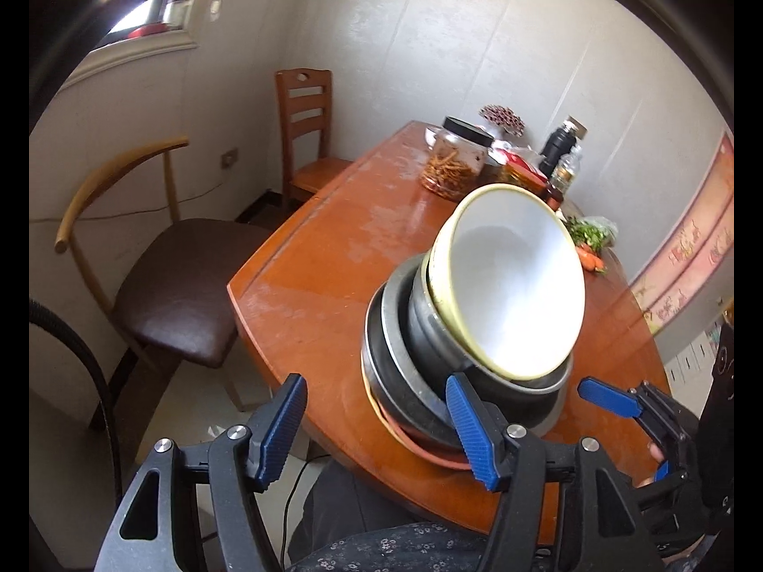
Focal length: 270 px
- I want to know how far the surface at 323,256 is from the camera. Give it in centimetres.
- 26.3 cm
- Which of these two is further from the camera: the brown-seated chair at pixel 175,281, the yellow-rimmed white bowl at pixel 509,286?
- the brown-seated chair
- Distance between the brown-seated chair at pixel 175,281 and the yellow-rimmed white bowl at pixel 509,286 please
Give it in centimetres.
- 69.7 cm
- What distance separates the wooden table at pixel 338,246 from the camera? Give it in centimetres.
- 27.7 cm
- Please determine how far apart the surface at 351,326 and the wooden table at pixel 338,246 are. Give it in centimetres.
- 10.1 cm
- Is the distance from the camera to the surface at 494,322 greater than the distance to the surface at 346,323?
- no
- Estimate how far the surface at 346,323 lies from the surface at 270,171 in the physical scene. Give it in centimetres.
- 142.3 cm
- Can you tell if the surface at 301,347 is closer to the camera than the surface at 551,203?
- yes
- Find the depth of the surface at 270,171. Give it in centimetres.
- 127.4 cm
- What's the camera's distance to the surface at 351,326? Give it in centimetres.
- 21.9 cm
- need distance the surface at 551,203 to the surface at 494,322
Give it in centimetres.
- 49.1 cm
